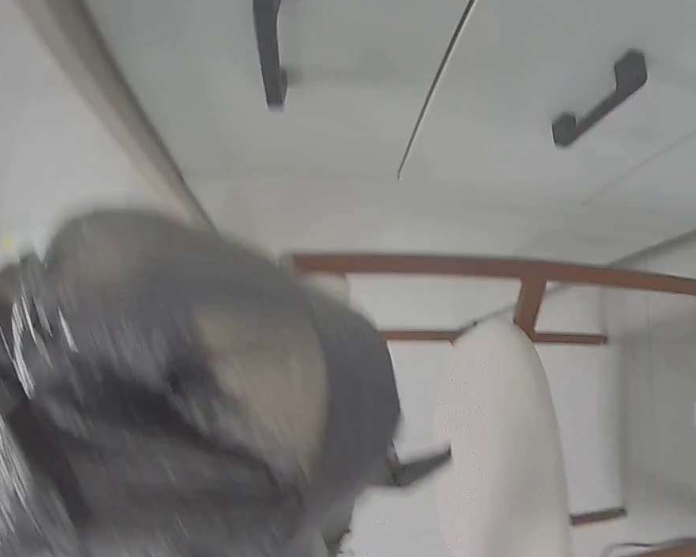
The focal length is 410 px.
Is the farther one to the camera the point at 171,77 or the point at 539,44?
the point at 171,77

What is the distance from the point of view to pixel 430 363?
4.949 feet

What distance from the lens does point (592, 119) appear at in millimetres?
269

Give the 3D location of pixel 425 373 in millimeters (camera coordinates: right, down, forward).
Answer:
(286, 350, 1510)

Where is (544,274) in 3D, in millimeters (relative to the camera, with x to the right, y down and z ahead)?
(241, -13, 482)

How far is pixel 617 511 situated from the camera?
66.0cm

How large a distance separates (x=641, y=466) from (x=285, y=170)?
836 millimetres

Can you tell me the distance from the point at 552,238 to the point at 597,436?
0.56 m

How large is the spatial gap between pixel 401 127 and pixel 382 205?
16.3cm

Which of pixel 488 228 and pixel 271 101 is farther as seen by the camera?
pixel 488 228

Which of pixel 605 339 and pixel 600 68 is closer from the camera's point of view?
pixel 600 68

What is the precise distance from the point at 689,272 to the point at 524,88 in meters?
0.58

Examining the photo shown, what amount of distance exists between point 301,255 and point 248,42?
9.41 inches

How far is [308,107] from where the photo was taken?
0.34 meters

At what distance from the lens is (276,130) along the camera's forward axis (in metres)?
0.37

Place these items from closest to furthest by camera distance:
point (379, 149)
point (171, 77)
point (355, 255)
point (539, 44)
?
point (539, 44) < point (171, 77) < point (379, 149) < point (355, 255)

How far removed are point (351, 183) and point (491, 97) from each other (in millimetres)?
194

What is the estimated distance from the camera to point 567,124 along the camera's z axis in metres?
0.30

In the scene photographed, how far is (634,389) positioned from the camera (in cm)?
70.1

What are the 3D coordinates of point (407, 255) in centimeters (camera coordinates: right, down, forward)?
(6.7, -2.7, 47.9)

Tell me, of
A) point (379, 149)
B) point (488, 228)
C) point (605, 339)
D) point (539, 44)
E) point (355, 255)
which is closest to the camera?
point (539, 44)

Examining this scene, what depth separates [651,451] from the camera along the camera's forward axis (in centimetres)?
61.6

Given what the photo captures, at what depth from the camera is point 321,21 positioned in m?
0.25
